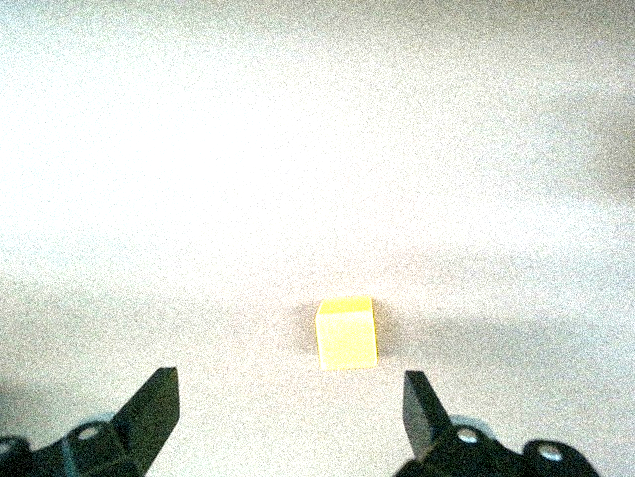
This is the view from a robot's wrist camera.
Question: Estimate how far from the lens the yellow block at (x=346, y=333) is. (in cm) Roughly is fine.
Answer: 33 centimeters

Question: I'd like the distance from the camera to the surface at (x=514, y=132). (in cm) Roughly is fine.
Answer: 35 centimeters

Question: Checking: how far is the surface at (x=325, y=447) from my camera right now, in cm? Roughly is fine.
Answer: 40 centimeters

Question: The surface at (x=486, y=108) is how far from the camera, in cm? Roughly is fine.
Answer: 35 centimeters

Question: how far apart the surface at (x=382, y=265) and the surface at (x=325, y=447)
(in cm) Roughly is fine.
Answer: 20 centimeters

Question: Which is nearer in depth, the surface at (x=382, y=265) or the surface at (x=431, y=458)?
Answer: The surface at (x=431, y=458)

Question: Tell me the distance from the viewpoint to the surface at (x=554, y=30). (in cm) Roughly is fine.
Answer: 33 centimeters

